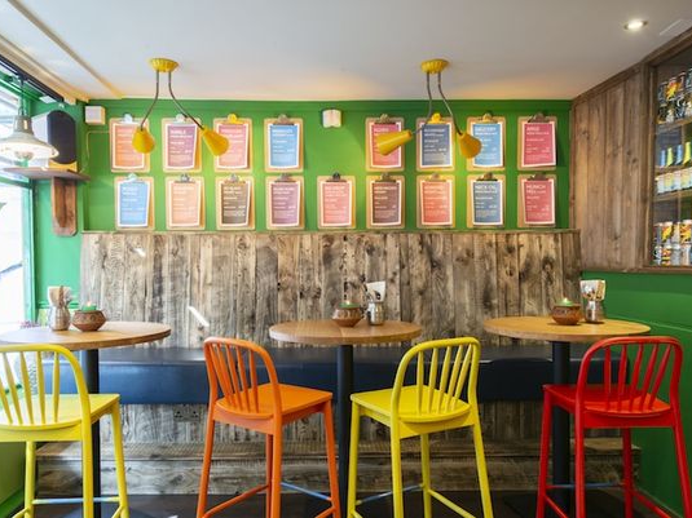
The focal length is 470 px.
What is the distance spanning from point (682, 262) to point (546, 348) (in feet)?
3.12

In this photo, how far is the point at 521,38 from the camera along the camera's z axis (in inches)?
97.5

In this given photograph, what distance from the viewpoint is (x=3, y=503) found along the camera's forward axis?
2473mm

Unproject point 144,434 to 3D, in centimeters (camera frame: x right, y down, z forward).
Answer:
(-129, 112, 297)

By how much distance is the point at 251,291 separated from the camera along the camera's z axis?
10.6 feet

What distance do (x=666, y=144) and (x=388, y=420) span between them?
2.26m

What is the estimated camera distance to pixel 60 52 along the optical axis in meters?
2.53

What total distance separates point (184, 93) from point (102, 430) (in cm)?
228

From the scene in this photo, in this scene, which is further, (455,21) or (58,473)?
(58,473)

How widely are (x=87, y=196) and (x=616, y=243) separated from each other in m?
3.57

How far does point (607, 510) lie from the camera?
2.62m

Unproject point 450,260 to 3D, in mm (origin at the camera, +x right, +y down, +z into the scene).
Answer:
(727, 9, 3286)

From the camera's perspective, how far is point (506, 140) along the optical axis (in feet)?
11.2

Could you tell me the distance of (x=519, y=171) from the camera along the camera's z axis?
3.43m

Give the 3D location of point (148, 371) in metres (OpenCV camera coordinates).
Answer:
(-1.15, 0.66, 2.71)

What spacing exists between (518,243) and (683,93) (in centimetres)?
124

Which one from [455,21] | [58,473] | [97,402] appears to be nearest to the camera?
[97,402]

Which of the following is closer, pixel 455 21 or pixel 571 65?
pixel 455 21

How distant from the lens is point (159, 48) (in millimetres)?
2519

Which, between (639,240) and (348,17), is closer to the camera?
(348,17)

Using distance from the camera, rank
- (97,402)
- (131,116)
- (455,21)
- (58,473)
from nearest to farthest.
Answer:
(97,402) < (455,21) < (58,473) < (131,116)

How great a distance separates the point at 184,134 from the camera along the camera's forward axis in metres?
3.31

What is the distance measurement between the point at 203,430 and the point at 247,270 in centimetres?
108
